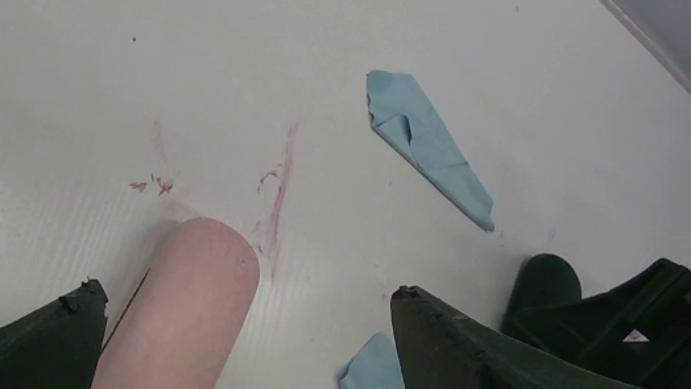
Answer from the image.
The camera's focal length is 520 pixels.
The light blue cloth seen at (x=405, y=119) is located 307 mm from the end effector's fingertips.
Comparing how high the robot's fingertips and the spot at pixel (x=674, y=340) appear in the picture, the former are higher.
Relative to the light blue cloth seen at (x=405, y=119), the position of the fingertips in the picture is lower.
